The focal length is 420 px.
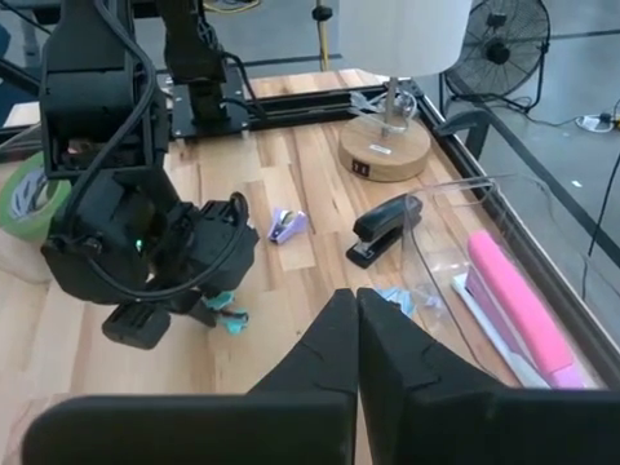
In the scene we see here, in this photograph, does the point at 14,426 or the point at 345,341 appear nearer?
the point at 345,341

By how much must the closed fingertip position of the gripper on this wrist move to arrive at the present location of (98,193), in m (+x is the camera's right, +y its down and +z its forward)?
(-0.151, -0.045, 0.168)

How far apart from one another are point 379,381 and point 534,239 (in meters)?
0.516

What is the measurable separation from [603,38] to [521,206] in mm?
3416

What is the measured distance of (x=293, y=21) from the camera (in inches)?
129.24

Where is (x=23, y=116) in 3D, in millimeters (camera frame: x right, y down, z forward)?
(-509, -206, 748)

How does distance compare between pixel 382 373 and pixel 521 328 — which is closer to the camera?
pixel 382 373

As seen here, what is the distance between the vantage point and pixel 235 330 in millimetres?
457

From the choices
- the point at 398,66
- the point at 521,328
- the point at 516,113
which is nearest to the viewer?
the point at 521,328

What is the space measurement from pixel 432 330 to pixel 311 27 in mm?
3194

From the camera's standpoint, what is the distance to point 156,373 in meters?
0.426

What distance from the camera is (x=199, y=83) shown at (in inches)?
25.74

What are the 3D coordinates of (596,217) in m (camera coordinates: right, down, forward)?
(1.241, -0.064, 1.783)

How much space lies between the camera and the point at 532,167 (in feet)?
6.661

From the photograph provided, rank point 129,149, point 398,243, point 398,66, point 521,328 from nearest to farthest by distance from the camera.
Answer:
point 129,149, point 521,328, point 398,66, point 398,243

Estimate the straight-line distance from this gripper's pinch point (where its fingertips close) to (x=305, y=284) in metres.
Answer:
0.394

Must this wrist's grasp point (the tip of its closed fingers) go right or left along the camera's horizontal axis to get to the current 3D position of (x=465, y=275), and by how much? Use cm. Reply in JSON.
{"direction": "right", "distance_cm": 17.1}

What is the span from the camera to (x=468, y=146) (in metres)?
0.714

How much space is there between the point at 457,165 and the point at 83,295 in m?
0.544

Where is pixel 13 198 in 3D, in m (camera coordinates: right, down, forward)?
(-0.369, -0.042, 0.522)

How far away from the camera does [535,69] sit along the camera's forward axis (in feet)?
7.532

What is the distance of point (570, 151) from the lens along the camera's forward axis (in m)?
2.114

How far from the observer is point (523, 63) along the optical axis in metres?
2.281

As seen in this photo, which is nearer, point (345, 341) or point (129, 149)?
point (345, 341)

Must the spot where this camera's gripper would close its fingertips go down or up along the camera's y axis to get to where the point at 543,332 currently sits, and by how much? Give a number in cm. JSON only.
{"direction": "down", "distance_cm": 7.3}

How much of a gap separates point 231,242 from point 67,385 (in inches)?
9.30
